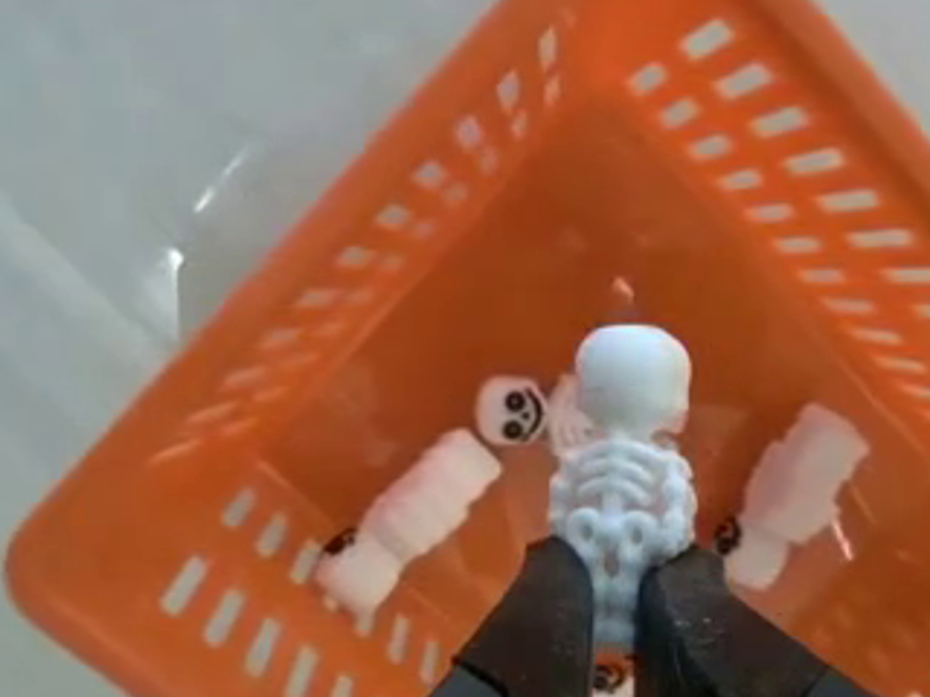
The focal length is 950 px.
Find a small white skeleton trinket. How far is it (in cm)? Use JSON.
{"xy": [623, 500], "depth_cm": 10.5}
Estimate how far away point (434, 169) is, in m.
0.115
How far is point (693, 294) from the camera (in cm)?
16.2
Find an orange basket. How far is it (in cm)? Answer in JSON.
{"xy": [655, 140], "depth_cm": 15.4}
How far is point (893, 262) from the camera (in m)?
0.130
